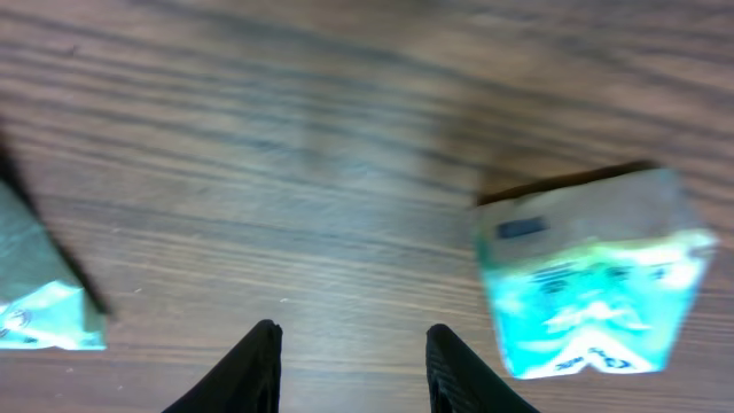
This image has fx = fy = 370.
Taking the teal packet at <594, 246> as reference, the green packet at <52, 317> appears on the left side in the photo.
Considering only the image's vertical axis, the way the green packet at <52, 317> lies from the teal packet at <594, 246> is down.
